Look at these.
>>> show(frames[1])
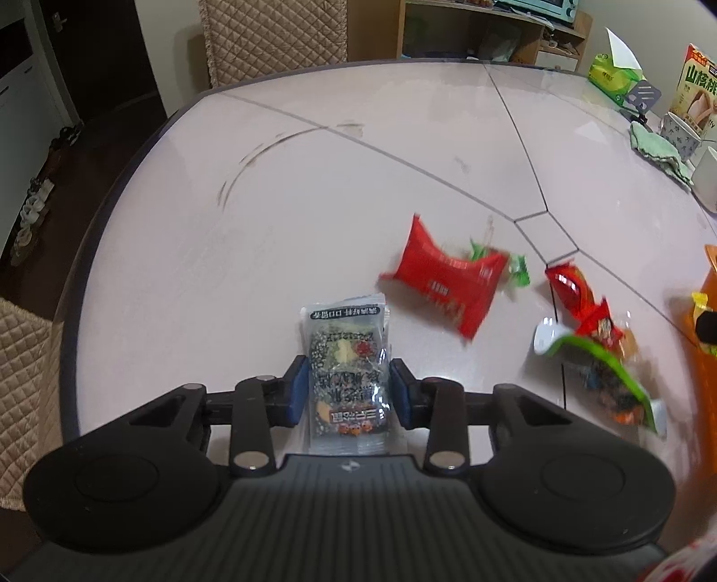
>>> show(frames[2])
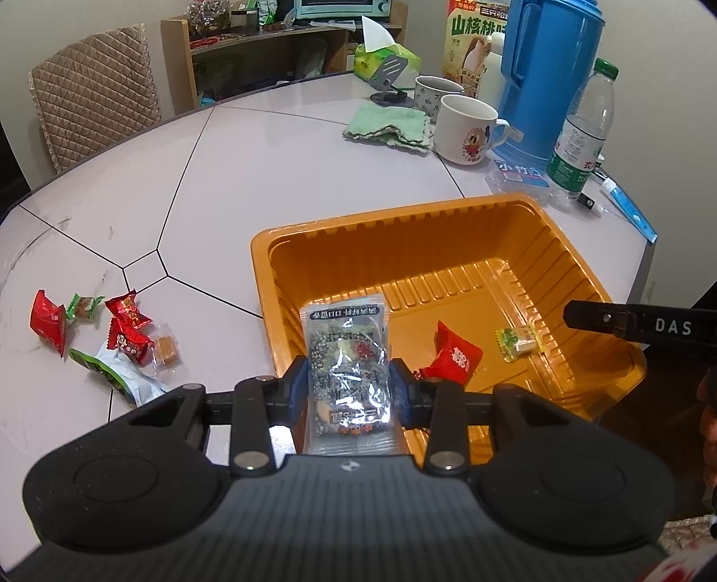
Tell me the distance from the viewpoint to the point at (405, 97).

Around 0.586 m.

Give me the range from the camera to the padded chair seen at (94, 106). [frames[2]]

The padded chair seen at (94, 106) sits about 0.734 m away.

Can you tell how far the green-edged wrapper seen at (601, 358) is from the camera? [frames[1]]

0.137 m.

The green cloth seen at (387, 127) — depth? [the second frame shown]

0.439 m.

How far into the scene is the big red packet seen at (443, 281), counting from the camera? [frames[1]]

The big red packet seen at (443, 281) sits about 0.173 m away.

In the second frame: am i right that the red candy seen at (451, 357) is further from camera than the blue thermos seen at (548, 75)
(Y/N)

N

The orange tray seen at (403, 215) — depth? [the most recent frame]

Roughly 0.264 m.

